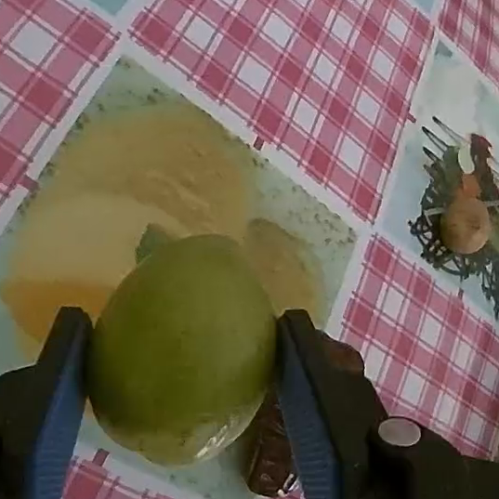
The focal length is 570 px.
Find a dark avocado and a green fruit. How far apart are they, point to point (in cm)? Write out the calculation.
Dark avocado: pixel (269, 448), depth: about 16.1 cm
Green fruit: pixel (181, 345), depth: about 10.6 cm
Difference across the image: about 5.9 cm
Depth difference = 16.1 - 10.6 = 5.5 cm
Distance = sqrt(difference across the image^2 + depth difference^2) = sqrt(5.9^2 + 5.5^2) = 8.1 cm
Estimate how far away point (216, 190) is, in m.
0.19
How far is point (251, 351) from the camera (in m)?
0.11
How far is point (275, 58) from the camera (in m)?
0.22
